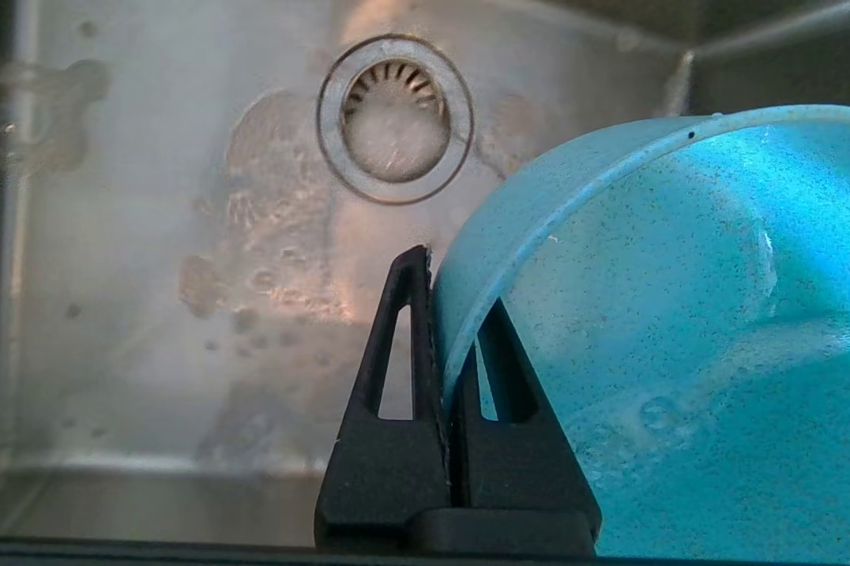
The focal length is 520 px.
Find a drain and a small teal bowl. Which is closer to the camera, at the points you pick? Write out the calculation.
Drain: at (393, 103), depth ≈ 36.1 cm
Small teal bowl: at (674, 249), depth ≈ 14.1 cm
Compare the depths: 14.1 < 36.1
Closer: small teal bowl
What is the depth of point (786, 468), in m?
0.134
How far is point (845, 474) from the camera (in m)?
0.125
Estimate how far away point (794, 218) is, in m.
0.129
